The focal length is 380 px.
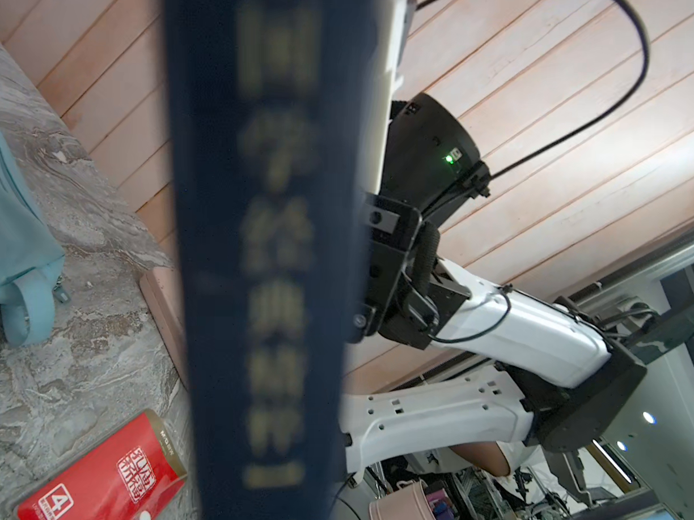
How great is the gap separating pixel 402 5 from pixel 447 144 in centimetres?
10.6

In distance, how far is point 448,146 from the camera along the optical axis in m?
0.256

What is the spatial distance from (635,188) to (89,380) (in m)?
0.838

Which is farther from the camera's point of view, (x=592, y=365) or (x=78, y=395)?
(x=592, y=365)

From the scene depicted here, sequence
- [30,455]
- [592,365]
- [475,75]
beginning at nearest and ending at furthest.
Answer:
[30,455] < [592,365] < [475,75]

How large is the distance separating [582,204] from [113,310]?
74.2 centimetres

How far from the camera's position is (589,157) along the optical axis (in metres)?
0.712

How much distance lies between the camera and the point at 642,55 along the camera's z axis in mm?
671

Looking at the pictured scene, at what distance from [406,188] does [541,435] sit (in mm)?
310

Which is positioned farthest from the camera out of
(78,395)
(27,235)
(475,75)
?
(475,75)

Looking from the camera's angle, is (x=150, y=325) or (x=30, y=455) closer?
(x=30, y=455)

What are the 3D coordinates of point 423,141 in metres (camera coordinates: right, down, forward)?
(0.044, -0.070, 0.258)

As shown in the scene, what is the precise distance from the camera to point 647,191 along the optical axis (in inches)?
29.30

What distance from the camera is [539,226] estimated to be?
74.1 cm

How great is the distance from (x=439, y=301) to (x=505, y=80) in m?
0.461

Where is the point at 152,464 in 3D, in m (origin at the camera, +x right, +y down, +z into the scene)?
(-0.184, 0.182, 0.326)

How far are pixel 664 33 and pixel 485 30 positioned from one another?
245 millimetres

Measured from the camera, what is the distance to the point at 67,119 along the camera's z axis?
1.794 feet

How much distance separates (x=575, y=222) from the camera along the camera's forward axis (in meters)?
0.746

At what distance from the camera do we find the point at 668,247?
75.4cm

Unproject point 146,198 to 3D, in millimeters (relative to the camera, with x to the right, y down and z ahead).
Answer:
(-354, -102, 612)

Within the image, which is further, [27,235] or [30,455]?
[27,235]

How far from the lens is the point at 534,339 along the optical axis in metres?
0.388
